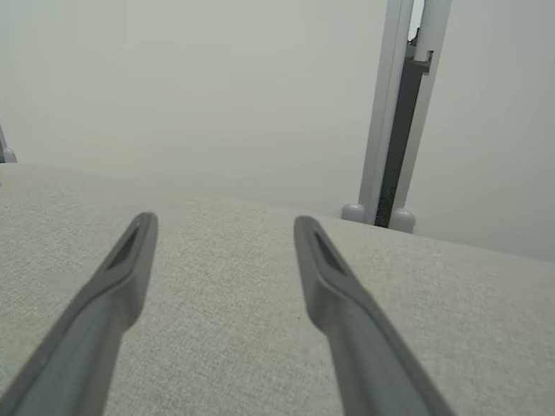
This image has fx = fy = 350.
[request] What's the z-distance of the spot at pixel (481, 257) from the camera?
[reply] 33.5 cm.
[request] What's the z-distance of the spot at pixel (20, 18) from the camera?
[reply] 73.3 cm.
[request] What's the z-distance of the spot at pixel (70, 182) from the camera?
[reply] 43.9 cm.
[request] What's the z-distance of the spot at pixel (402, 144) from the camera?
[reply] 62.3 cm.
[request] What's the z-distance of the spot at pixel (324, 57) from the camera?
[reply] 58.1 cm.
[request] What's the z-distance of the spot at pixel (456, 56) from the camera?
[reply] 53.4 cm.
